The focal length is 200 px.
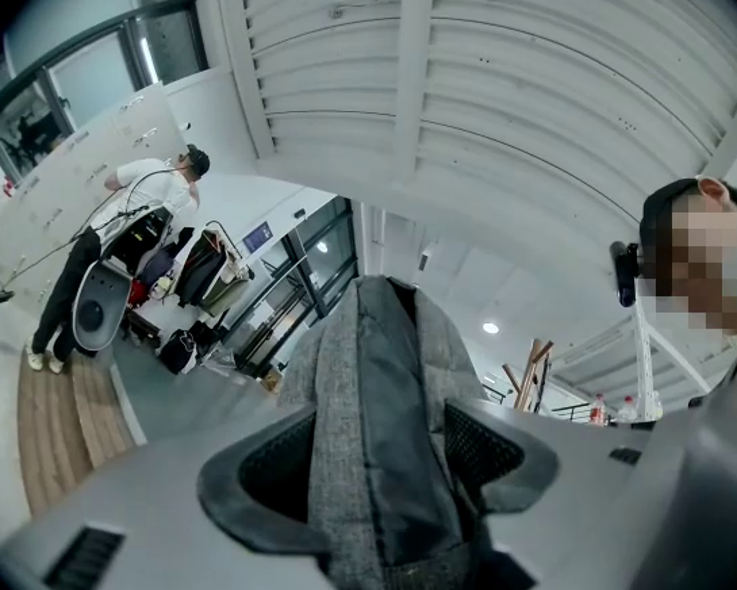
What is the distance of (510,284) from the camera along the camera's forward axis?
13.124 ft

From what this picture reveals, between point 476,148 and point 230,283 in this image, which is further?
point 230,283

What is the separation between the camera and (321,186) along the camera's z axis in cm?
187.1

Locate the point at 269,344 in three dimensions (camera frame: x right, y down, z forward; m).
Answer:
(-2.217, 1.082, 4.275)

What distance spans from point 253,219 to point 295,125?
129.2 cm

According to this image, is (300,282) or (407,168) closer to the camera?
(407,168)

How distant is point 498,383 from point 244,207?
7567 mm

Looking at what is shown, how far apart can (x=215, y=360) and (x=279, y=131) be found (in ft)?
10.367

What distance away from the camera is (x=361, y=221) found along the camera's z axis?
184.76 inches

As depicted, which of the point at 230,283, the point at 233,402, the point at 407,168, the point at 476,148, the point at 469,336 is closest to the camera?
the point at 476,148

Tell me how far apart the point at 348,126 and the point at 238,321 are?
133.10 inches

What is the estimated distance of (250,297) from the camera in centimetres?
342.5

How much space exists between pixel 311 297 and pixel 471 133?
451.9 cm

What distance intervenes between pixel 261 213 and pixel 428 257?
3.717 m

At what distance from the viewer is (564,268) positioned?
1.120 meters

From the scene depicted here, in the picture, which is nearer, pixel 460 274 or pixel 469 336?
pixel 460 274

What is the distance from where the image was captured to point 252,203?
234.7 centimetres

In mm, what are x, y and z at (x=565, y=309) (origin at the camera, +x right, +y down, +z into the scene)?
(4450, 268, 3427)

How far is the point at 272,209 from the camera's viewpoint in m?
2.656

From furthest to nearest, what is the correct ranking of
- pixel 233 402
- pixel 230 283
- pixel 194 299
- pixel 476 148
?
1. pixel 233 402
2. pixel 230 283
3. pixel 194 299
4. pixel 476 148

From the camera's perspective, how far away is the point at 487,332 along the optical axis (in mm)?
5706

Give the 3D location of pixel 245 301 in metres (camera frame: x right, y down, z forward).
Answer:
(-2.184, 0.090, 3.357)

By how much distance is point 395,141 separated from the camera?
1.307 meters
